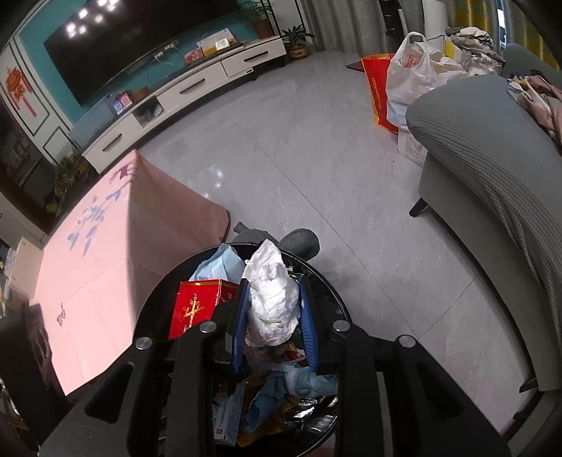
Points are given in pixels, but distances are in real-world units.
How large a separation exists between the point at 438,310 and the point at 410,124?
1.535 feet

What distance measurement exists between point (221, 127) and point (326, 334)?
4.621 feet

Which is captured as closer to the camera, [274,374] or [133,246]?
[274,374]

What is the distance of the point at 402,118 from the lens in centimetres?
61.1

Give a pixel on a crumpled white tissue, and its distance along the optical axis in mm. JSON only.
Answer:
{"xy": [274, 301], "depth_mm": 101}

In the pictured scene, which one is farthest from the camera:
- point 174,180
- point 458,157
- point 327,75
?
point 327,75

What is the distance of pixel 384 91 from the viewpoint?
691 mm

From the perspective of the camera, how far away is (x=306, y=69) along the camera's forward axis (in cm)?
150.3

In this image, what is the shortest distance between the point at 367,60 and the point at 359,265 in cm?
78.5

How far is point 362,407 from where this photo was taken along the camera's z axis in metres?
0.040

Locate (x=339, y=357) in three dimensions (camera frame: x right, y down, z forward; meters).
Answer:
(0.020, 0.044, 0.065)

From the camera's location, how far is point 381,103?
2.501 feet

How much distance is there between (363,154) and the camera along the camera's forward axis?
802 millimetres

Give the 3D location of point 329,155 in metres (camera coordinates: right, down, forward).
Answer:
(0.195, -0.294, 0.845)

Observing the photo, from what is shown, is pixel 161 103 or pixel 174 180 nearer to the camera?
pixel 174 180

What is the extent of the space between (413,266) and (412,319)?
0.153m

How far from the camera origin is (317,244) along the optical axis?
408mm

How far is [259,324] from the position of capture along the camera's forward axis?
0.325 ft
